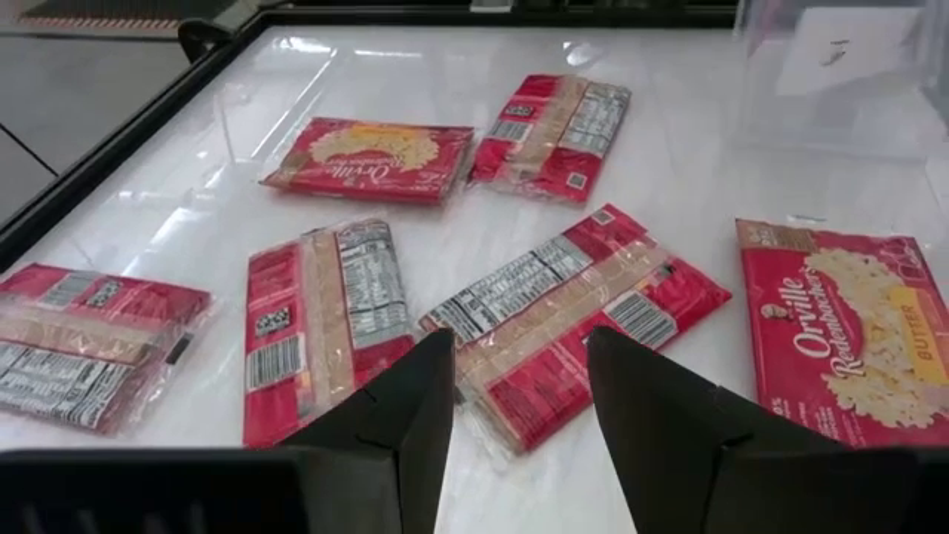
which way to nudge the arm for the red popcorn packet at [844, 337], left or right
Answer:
right
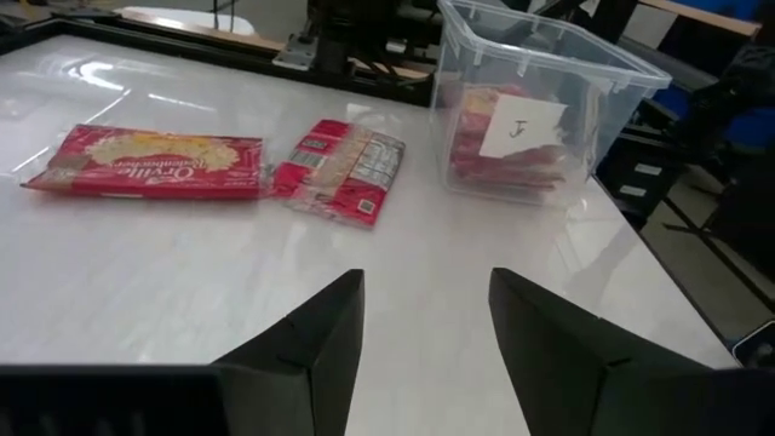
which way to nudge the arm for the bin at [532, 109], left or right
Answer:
right
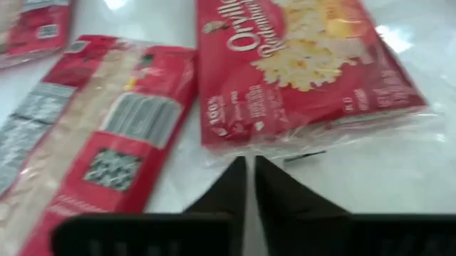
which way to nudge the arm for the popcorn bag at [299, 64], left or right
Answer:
right
